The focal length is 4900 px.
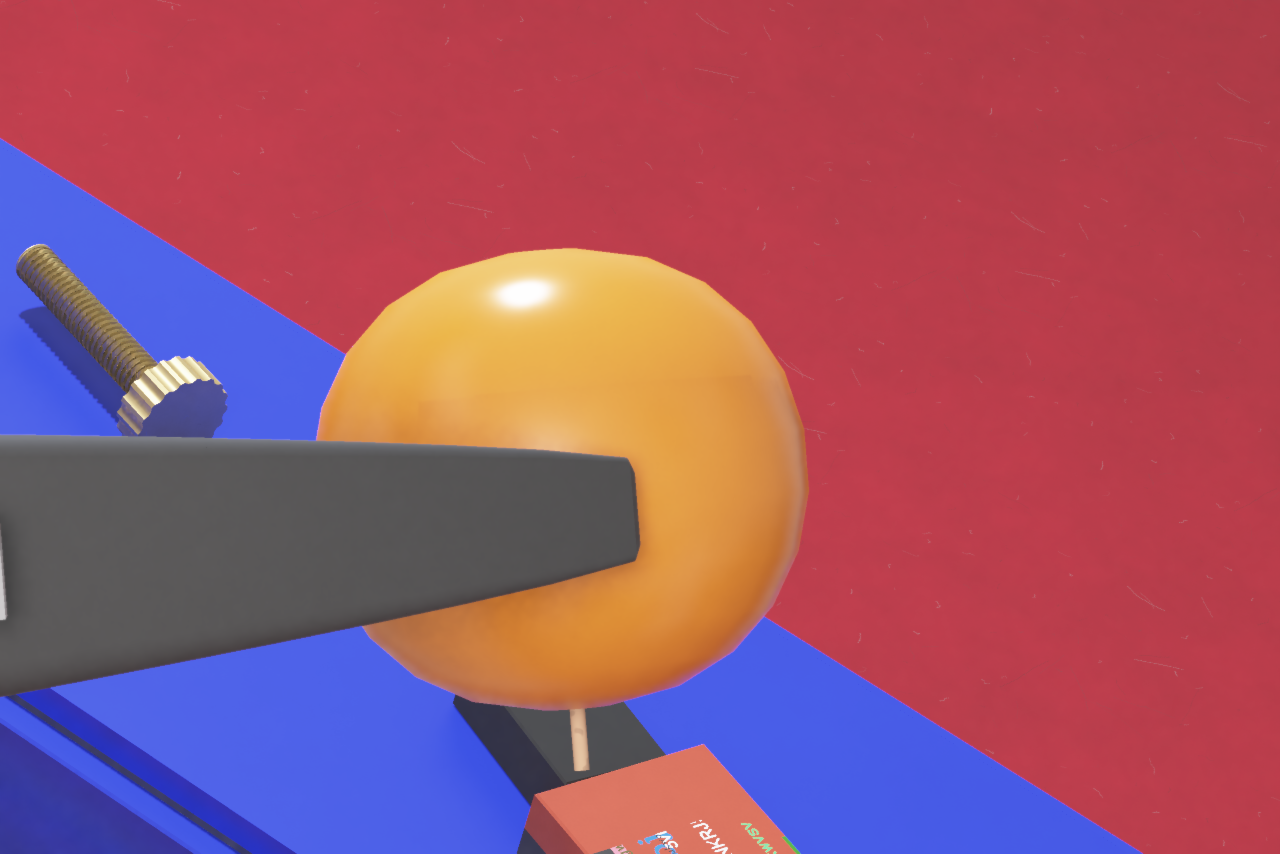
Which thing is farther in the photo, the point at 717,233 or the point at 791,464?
the point at 717,233

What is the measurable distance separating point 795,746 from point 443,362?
3.128 feet

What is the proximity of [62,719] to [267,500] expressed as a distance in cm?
94.6

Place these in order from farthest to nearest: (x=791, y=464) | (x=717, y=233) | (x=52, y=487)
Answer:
(x=717, y=233), (x=791, y=464), (x=52, y=487)

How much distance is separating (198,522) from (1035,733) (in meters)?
1.914

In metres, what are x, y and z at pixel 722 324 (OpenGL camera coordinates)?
(0.013, 0.016, -0.774)

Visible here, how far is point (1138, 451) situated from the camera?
9.224 ft

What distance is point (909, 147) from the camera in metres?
3.005

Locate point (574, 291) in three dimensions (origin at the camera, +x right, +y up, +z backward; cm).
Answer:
(-1.0, 2.1, -76.6)

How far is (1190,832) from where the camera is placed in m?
2.554

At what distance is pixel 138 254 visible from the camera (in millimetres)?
1836

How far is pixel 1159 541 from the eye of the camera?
108.19 inches

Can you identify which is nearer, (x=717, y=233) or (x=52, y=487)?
(x=52, y=487)

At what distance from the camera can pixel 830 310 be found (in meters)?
2.848

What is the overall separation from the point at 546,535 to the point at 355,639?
3.156 ft

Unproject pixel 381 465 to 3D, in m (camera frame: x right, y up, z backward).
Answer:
(-0.038, -0.006, -0.717)

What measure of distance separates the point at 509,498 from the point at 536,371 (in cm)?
3.1

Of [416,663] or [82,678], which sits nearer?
[82,678]

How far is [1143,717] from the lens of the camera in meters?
2.620

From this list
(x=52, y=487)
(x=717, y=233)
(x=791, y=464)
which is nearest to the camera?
(x=52, y=487)

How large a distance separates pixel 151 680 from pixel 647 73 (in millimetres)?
1394

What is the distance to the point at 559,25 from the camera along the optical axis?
118.83 inches

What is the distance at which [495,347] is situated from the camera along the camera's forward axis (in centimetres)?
75.9
